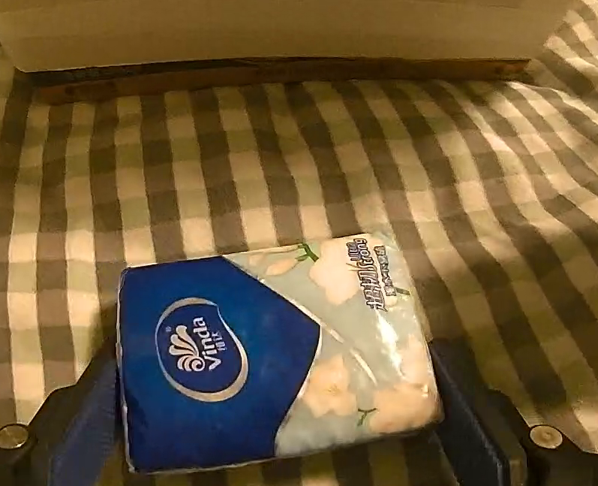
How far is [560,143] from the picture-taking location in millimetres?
159

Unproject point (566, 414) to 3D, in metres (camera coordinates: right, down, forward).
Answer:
(0.069, 0.044, 0.099)

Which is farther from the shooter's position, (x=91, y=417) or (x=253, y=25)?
(x=253, y=25)

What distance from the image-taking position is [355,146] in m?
0.15

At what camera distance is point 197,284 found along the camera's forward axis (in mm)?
107

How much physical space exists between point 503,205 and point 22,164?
16.3cm

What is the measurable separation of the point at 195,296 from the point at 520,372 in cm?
8.7

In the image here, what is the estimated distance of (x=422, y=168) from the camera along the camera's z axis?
0.494 feet

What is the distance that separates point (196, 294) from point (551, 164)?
0.14m

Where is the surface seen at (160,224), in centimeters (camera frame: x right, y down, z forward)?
(-4.1, -0.5, 13.4)

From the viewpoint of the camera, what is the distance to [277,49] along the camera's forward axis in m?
0.14

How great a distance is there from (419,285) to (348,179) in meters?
0.04

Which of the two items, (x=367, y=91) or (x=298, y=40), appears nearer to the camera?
(x=298, y=40)

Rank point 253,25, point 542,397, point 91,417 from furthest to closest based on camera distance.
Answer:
point 253,25, point 542,397, point 91,417

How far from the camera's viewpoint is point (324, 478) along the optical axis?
0.11 meters

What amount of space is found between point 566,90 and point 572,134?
0.090 feet

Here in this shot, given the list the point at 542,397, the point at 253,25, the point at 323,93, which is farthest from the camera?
the point at 323,93

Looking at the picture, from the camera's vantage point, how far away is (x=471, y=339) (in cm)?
12.1

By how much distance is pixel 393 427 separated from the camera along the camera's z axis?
0.320 feet

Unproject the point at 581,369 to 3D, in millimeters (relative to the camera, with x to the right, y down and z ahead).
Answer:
(75, 34, 103)

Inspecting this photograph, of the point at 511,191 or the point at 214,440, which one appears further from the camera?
the point at 511,191

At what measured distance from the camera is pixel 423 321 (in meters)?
0.13

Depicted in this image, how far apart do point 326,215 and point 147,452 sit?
86 mm
